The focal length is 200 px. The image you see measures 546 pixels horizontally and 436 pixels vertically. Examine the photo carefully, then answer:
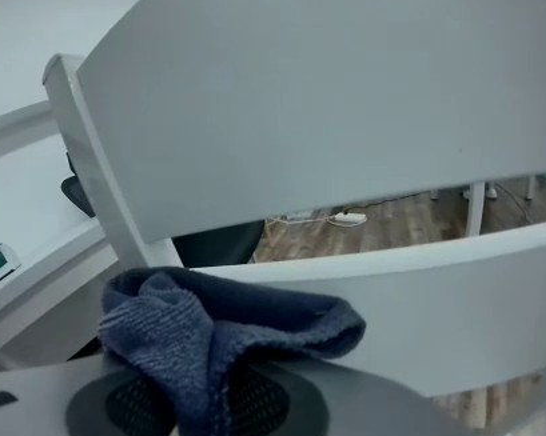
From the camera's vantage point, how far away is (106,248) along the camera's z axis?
9.81 inches

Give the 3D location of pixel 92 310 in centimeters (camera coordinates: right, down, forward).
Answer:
(-102.5, 53.8, 79.3)

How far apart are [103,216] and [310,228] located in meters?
1.615

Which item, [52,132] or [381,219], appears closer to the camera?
[52,132]

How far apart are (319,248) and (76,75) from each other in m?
1.395

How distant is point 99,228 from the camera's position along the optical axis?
22.5 cm

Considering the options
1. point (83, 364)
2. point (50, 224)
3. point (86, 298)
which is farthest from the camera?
point (86, 298)

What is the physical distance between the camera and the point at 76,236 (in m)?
0.193

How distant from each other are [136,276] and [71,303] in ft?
4.128

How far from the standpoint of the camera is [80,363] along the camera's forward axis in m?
0.042

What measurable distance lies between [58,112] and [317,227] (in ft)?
5.377

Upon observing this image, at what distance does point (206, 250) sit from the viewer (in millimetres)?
726

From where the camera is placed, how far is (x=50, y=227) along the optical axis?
652 mm

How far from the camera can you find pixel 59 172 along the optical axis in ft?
2.353

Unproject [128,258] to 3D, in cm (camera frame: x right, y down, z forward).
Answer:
(-7.6, 2.1, 8.8)

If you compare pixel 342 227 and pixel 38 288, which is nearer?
pixel 38 288

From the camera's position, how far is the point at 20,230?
1.670 feet

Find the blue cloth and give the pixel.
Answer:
(218, 327)
